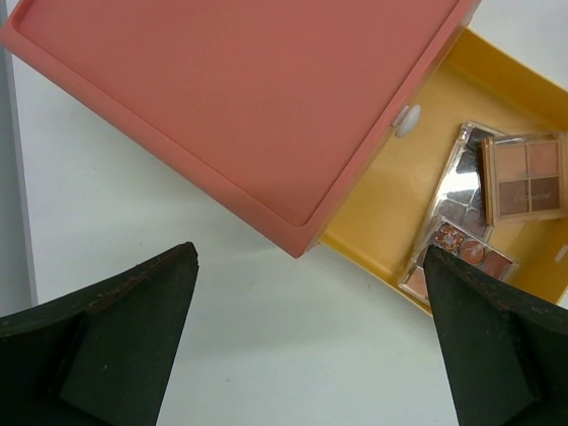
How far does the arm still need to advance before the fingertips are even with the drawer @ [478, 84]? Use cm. 20.3 centimeters.
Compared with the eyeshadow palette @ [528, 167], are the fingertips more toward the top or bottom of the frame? Bottom.
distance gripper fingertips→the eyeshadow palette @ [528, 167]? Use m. 0.234 meters.
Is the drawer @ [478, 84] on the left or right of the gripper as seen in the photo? Right.
